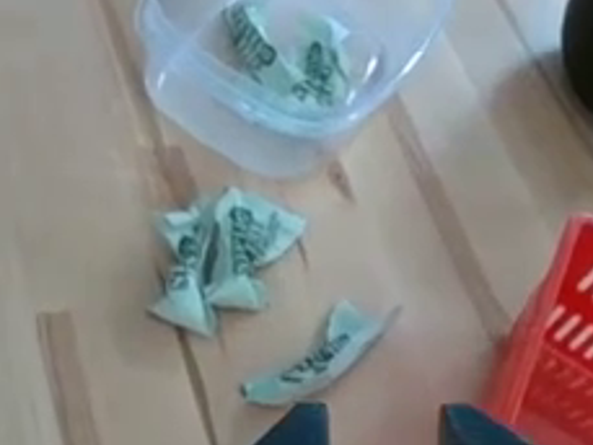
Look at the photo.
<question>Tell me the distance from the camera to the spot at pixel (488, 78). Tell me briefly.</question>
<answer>Maybe 16.4 inches.</answer>
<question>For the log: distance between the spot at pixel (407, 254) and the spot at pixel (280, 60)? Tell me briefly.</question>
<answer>Close to 3.8 inches.</answer>
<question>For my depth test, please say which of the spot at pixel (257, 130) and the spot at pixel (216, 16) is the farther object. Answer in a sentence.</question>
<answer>The spot at pixel (216, 16) is further away.</answer>
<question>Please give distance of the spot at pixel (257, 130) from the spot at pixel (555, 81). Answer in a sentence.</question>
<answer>The distance is about 7.5 inches.</answer>
